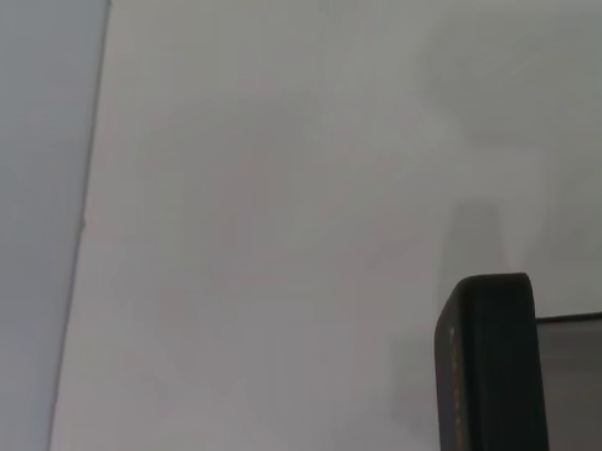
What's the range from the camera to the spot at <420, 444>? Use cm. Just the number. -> 28.2
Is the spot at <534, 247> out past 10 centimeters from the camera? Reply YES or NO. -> YES
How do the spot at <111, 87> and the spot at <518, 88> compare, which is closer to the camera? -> spot at <518, 88>
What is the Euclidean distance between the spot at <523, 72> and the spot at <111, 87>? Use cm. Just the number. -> 24.1
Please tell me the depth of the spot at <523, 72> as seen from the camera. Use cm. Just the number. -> 31.2
